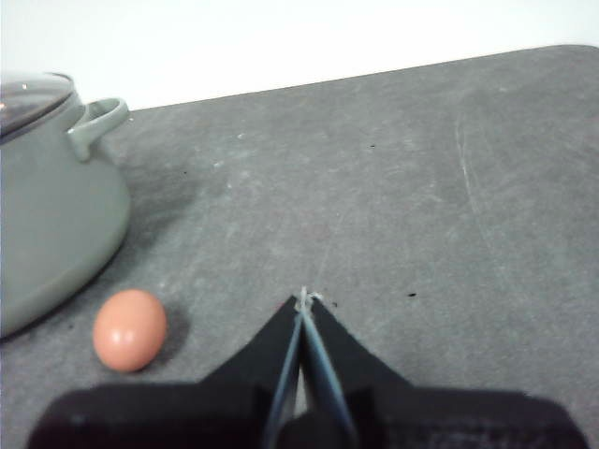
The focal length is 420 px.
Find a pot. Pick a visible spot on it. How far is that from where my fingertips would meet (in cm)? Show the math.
Where the fingertips would meet: pixel (306, 304), depth ≈ 13.4 cm
Pot: pixel (56, 215), depth ≈ 29.7 cm
Ahead = object depth - fingertip depth = 29.7 - 13.4 = 16.3 cm
Right of the fingertips ≈ -17.5 cm
Down from the fingertips ≈ -3.1 cm
Distance = √(ahead² + right² + down²) = √(16.3² + (-17.5)² + (-3.1)²) = 24.1 cm
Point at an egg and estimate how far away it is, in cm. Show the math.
Position in the image: (129, 329)
Edges: (129, 289), (129, 371)
Span in pixels = 371 - 289 = 82 px
Real span ≈ 5.3 cm
Depth = focal length × real span / span in pixels = 420 × 5.3 / 82 = 27.1 cm
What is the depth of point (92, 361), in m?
0.283
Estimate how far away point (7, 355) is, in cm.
29.8
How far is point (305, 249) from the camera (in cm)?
34.9
